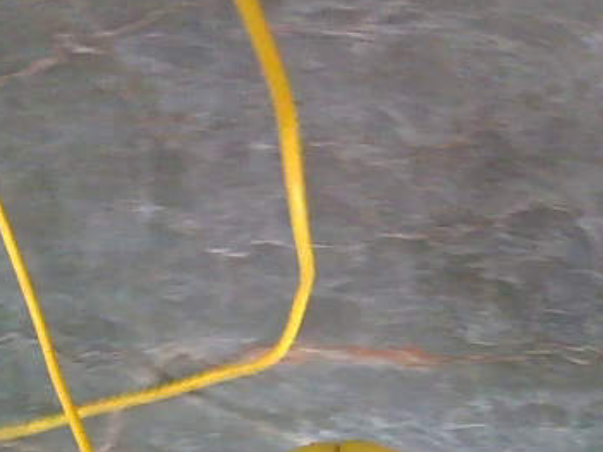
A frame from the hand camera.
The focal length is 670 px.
1. Estimate depth: the spot at pixel (370, 299). In millimeters, please.
178 millimetres
2. Which one is more distant from the lens: the spot at pixel (200, 253) or the spot at pixel (533, 262)?
The spot at pixel (200, 253)
3. Check: the spot at pixel (28, 303) nearer than 300 millimetres to camera?
Yep
4. Is the separation between the spot at pixel (542, 26) and the camera under 76 millimetres?
Nope
5. How distant is the spot at pixel (169, 86) from the spot at pixel (232, 447) (millimeters)?
104 millimetres
6. What's the depth to the spot at pixel (232, 447) (millimeters)?
195 millimetres
